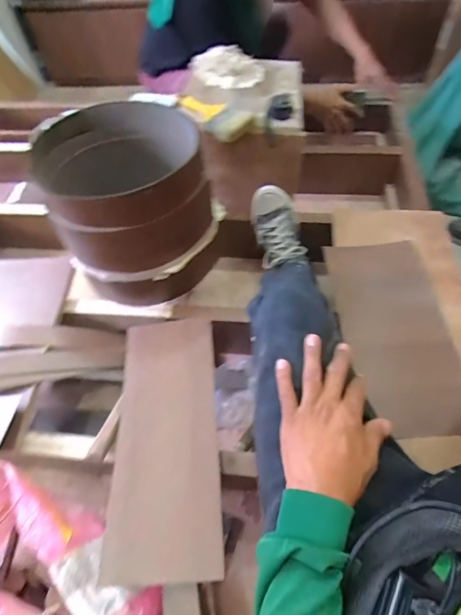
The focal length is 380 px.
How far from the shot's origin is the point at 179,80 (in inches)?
44.62

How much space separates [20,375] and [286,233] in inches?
24.52

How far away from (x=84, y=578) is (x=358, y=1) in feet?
4.741

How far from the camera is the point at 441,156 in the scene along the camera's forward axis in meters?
1.245

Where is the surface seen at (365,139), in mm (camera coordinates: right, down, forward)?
(432, -540, 1213)

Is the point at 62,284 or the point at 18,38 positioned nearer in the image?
the point at 62,284

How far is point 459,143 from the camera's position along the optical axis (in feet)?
4.026

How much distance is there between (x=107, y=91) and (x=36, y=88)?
502mm

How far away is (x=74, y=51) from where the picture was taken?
155.1 centimetres

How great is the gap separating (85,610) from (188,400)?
0.336 metres

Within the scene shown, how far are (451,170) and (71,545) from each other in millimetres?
1457

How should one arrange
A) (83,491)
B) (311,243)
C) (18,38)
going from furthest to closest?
1. (18,38)
2. (311,243)
3. (83,491)

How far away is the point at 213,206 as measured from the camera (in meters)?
0.790

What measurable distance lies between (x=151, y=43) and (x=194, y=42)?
23.1cm

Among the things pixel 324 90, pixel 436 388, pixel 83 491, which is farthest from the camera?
pixel 324 90

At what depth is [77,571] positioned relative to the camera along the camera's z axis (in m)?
0.497

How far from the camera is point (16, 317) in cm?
80.0

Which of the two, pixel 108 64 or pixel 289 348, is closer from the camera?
pixel 289 348

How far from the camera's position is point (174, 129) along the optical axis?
0.688m

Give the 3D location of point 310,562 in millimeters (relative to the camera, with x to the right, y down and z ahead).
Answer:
(64, 206, 306)

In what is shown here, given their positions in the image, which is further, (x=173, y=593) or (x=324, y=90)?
(x=324, y=90)

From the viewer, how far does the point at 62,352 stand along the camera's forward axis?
74.2cm

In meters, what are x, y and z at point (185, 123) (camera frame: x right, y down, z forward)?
(-0.080, -0.329, 0.676)
